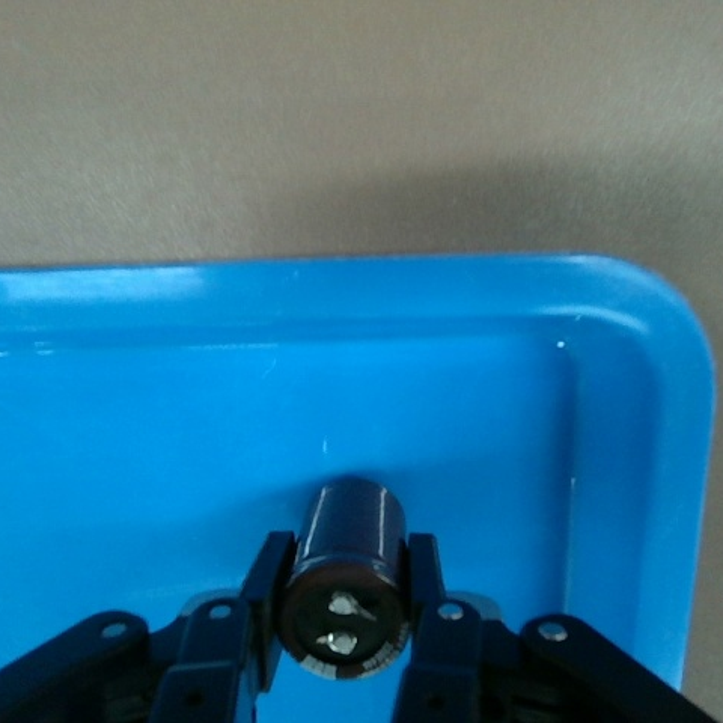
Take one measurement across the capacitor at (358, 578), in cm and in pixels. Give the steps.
True size ≈ 2.4 cm
Opposite edges: (289, 578), (401, 578)
Size in pixels = 401 - 289 = 112 px
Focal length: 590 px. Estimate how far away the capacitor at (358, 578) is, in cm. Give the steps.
Distance from the camera = focal length * true size / size in pixels = 590 * 2.4 / 112 = 12.6 cm
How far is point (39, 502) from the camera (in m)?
0.170
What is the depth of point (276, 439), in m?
0.168
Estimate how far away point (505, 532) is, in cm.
17.9
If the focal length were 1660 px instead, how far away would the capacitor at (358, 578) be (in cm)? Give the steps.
Distance from the camera = focal length * true size / size in pixels = 1660 * 2.4 / 112 = 35.6 cm
